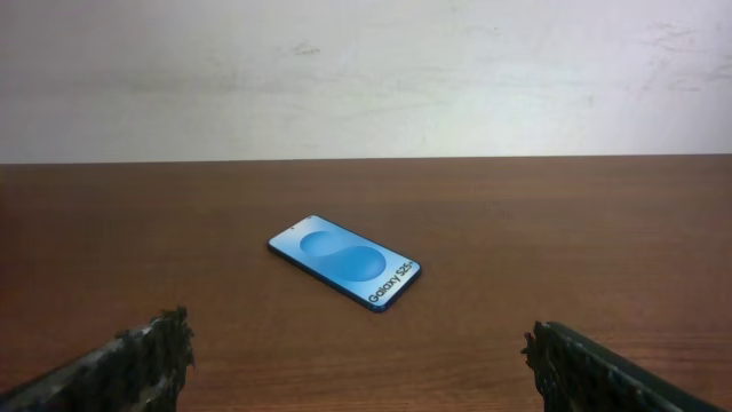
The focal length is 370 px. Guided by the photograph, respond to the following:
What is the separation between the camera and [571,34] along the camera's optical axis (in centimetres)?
55.4

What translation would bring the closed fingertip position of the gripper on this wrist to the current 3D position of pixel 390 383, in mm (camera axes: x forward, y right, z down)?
(179, 19, 98)

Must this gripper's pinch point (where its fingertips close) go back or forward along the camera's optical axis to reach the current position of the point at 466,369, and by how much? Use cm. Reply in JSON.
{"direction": "forward", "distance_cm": 19.0}

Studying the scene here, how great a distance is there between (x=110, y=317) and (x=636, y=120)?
789 mm

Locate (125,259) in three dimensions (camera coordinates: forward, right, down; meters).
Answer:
(0.400, -0.261, 0.057)

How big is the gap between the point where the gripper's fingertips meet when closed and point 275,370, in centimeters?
22.1

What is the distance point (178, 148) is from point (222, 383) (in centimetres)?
45.4

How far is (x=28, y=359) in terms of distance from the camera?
29.1 cm

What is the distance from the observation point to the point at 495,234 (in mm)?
443

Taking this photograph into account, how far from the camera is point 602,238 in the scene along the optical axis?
1.424 feet

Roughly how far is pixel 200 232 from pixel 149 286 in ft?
0.310

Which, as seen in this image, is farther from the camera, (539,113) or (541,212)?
(539,113)

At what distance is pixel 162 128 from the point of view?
1.941 feet

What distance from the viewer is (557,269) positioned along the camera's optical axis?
0.387m

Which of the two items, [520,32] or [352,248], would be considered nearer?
[352,248]

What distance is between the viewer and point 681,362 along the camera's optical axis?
11.40 inches

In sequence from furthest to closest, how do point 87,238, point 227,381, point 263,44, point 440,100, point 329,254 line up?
1. point 440,100
2. point 263,44
3. point 87,238
4. point 329,254
5. point 227,381

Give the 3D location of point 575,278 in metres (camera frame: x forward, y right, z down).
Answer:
(0.374, 0.213, 0.073)

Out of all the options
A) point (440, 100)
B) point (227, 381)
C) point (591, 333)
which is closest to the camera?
point (227, 381)

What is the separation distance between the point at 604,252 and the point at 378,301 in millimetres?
269

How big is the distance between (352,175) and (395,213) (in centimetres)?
12.4

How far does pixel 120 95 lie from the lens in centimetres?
56.3

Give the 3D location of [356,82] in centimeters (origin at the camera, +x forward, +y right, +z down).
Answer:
(57.5, -1.5, -19.2)

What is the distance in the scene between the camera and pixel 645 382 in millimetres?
65

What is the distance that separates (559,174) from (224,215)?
505 mm

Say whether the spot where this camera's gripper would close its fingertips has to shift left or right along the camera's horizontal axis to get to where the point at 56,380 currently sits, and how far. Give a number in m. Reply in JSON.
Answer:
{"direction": "left", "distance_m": 0.048}
